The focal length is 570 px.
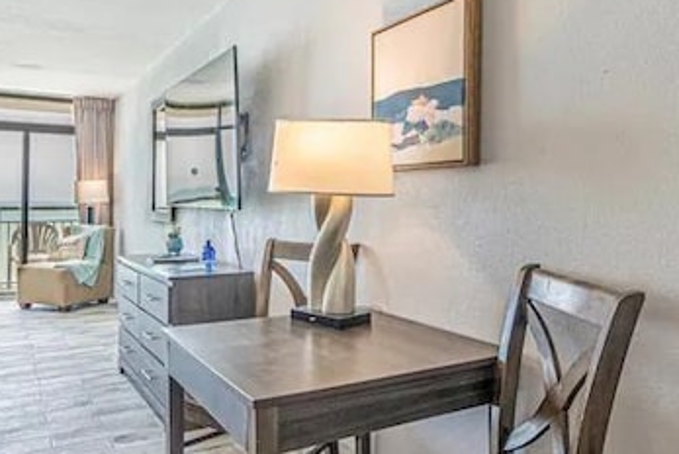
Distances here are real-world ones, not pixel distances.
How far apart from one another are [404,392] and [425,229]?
2.22ft

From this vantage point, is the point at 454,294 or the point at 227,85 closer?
the point at 454,294

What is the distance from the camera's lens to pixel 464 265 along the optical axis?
1.76 meters

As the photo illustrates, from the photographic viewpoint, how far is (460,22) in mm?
1689

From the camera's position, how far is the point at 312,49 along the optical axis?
256 centimetres

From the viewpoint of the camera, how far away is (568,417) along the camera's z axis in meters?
1.20

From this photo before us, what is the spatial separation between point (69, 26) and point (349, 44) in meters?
2.68

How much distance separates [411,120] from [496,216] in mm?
458

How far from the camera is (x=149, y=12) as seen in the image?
12.2 ft

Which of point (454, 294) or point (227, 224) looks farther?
point (227, 224)

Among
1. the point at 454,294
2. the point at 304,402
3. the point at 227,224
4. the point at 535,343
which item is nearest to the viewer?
the point at 304,402

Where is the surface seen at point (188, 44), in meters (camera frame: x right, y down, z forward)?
(-1.13, -1.38, 4.24)

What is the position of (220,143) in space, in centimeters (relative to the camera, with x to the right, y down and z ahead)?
(-65, -46, 310)

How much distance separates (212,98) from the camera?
3149 millimetres

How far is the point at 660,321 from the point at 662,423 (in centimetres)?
21

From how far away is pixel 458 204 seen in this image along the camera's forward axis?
1776 mm

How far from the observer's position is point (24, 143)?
263 inches

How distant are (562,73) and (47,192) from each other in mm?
6750

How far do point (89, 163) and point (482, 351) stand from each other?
6.17 m

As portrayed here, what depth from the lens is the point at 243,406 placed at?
122cm

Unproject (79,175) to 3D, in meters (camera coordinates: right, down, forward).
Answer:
(-3.03, -0.62, 6.63)

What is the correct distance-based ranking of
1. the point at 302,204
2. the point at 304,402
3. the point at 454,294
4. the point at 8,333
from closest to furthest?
the point at 304,402 → the point at 454,294 → the point at 302,204 → the point at 8,333

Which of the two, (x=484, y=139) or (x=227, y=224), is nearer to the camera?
(x=484, y=139)
